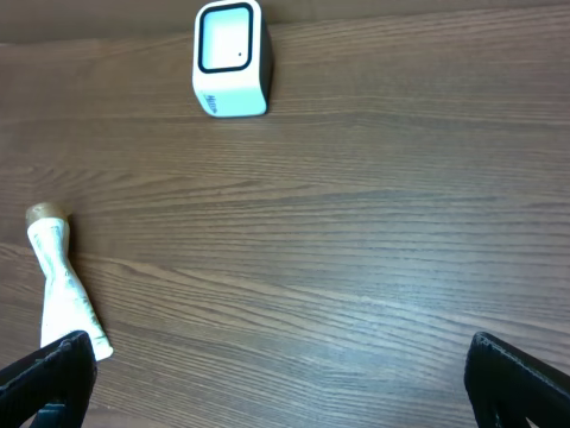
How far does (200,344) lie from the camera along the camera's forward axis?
418mm

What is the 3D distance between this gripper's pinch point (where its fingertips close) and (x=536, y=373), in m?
0.054

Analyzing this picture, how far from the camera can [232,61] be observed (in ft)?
1.525

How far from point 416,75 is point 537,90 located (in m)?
0.131

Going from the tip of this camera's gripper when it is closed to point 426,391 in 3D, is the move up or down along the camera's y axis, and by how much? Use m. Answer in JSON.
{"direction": "down", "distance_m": 0.126}

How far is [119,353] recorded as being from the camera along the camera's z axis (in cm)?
43.7

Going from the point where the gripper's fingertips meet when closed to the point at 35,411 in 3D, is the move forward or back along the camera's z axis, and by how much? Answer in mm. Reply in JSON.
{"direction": "back", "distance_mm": 22}

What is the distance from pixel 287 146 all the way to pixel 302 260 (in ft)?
0.484

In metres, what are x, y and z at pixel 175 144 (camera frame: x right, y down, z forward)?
(-0.151, -0.096, 0.528)

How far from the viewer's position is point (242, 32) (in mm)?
463

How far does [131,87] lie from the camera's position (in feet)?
1.945

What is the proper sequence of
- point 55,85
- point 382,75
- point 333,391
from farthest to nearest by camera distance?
point 55,85 > point 382,75 > point 333,391

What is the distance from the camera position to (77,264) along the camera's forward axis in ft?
1.629

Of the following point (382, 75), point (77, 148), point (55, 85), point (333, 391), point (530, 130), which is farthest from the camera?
point (55, 85)

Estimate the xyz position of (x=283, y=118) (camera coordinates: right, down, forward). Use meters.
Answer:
(-0.002, -0.123, 0.498)

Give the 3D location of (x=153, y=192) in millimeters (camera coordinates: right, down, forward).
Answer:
(-174, -29, 508)

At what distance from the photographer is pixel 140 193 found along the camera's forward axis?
513 mm

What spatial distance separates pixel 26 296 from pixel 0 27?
55.4 centimetres

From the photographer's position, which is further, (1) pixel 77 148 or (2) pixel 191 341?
(1) pixel 77 148

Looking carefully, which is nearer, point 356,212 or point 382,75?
point 356,212

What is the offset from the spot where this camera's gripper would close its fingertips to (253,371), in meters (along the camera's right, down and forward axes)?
(-0.030, 0.126, 0.298)

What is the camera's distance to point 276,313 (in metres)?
0.409

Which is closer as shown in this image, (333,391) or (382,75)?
(333,391)

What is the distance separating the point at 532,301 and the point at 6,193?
70.1 centimetres

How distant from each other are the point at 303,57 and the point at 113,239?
35.2 centimetres

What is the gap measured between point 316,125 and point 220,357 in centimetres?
29.3

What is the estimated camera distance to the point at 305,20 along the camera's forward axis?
0.549 metres
